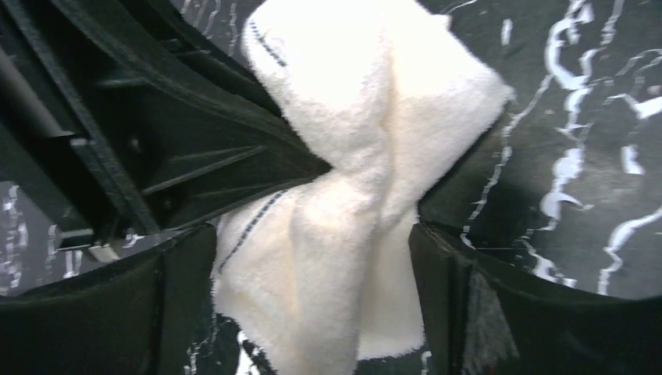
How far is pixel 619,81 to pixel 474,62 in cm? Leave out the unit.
6.1
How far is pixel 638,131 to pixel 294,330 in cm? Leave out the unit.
14.9
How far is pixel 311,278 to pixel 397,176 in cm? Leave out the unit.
5.0
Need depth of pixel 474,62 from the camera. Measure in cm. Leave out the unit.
11.4
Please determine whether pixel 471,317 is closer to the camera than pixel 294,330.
Yes.
